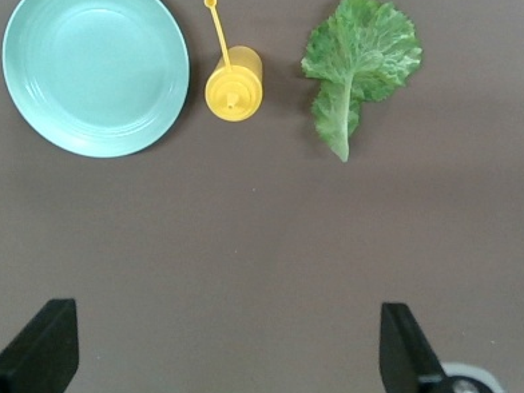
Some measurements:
Laterally, the yellow squeeze bottle lies away from the gripper tips by 0.015 meters to the left.
Compared with the fingertips, the green lettuce leaf sits off to the side by 0.116 meters to the right.
In the gripper's frame, the green lettuce leaf sits relative to its pointing line, up or down, at 0.094 meters up.
